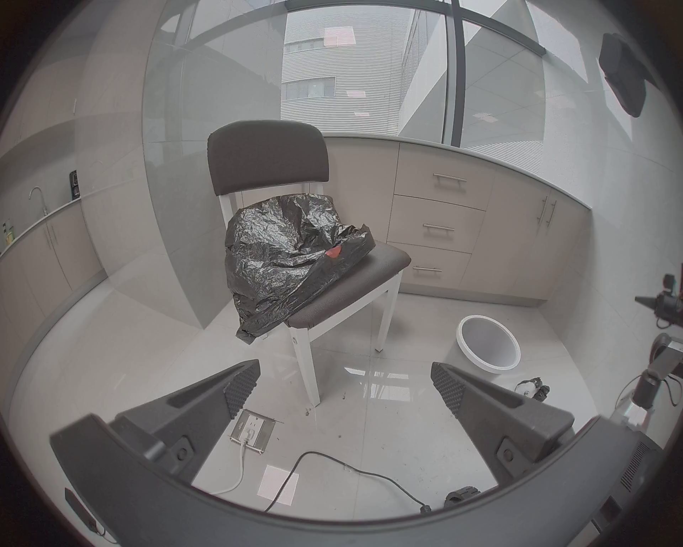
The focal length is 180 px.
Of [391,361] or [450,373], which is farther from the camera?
[391,361]

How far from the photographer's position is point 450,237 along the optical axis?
0.792 metres

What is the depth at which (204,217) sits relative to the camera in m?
0.682

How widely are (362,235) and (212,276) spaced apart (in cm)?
80.5

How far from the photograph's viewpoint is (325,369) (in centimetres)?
65.1

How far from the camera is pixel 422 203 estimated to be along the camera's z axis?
0.735 metres

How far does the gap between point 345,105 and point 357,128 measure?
0.589ft

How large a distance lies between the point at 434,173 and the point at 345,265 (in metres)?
0.622

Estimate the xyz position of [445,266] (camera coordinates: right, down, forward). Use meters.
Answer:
(0.538, -0.037, 0.877)

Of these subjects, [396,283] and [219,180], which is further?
[396,283]

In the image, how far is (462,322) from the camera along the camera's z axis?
0.548 meters

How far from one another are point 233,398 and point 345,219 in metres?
0.833

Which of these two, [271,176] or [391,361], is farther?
[391,361]

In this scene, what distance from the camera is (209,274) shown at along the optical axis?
0.775 meters

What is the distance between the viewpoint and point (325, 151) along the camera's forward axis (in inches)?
22.11

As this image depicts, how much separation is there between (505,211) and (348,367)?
0.989 meters

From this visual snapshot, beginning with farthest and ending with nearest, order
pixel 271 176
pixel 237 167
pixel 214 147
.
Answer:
pixel 271 176 > pixel 237 167 > pixel 214 147

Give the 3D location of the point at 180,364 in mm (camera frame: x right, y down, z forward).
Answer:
(-686, 385, 577)

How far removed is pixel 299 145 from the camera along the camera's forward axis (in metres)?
0.493

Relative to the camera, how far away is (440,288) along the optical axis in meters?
0.997

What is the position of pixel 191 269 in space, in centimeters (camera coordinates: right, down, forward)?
(-65.0, -1.9, 65.8)

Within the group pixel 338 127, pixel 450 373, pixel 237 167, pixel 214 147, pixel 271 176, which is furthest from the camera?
pixel 338 127

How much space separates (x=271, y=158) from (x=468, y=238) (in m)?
0.886
